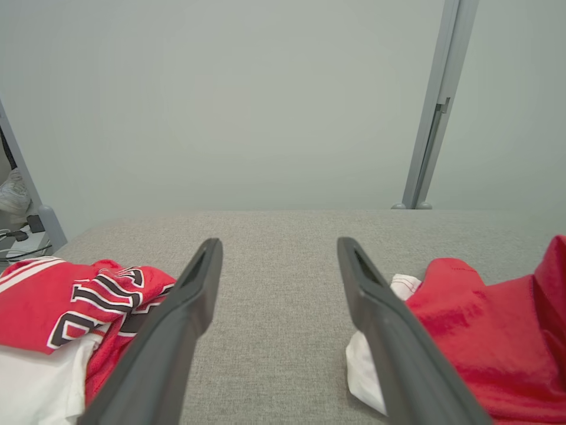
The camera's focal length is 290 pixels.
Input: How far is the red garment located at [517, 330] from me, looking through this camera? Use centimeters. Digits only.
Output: 18.3
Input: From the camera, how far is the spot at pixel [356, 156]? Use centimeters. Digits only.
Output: 72.3
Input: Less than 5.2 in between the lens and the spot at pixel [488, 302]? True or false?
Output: False
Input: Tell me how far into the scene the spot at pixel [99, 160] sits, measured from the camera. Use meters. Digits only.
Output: 0.735
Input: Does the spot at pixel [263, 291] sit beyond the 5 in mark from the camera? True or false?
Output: True
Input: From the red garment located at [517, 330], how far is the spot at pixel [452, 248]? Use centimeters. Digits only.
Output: 18.0
